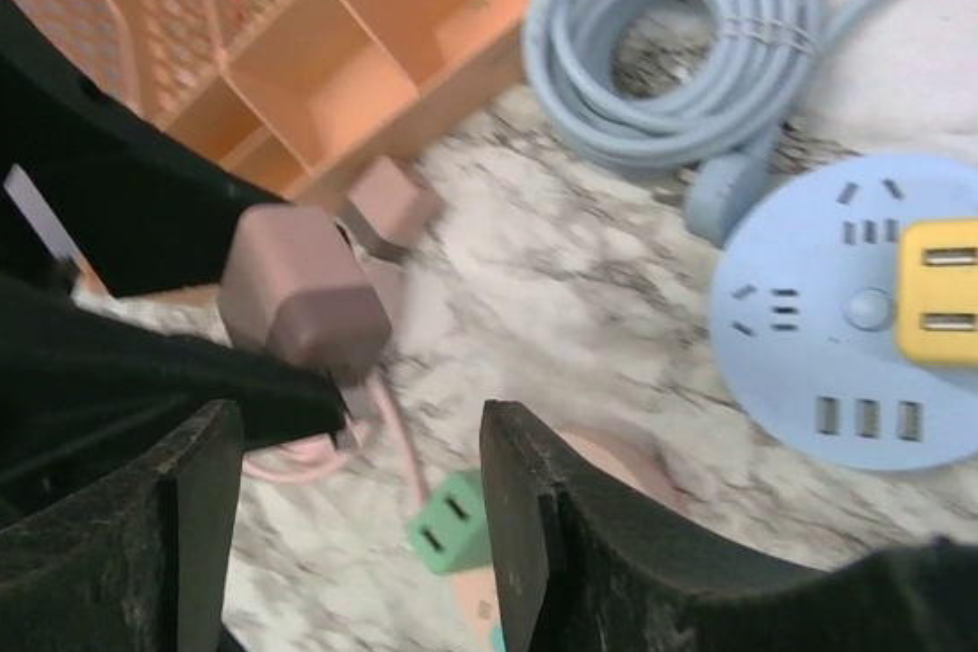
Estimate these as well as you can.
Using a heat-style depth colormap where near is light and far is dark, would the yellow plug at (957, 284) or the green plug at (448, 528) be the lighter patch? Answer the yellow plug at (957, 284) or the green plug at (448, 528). The yellow plug
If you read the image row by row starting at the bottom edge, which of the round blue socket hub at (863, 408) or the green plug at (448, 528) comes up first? The green plug
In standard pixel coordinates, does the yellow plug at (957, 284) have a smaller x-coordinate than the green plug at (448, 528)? No
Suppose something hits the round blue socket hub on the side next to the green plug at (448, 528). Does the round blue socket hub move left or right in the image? Right
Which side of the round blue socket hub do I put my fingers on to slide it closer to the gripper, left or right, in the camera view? Right
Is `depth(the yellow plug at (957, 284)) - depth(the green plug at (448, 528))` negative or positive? Negative
